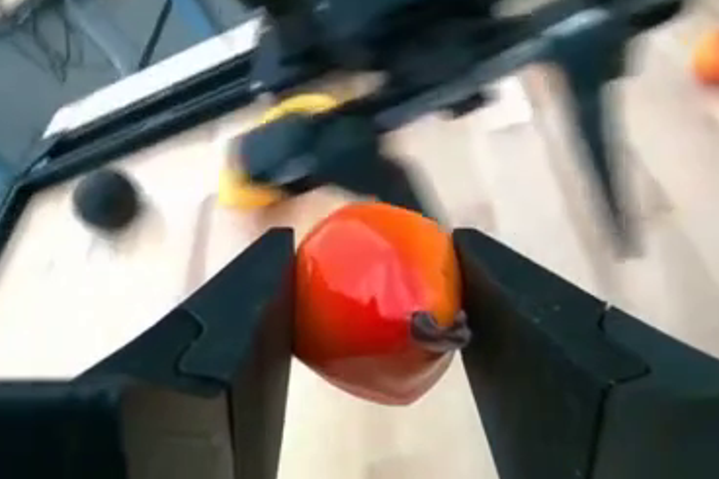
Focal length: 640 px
Q1. If the fruit seen at (380, 315) tows the dark ball behind it, which way is the pair heading in the image, right or left?
A1. right

Q2. From the camera's view, is the claim 'the dark ball is not left of the fruit seen at (380, 315)' mistaken?
A2. yes

Q3. With +z pointing forward from the camera, does the dark ball have the lesser z coordinate compared with the fruit seen at (380, 315)?
A3. no

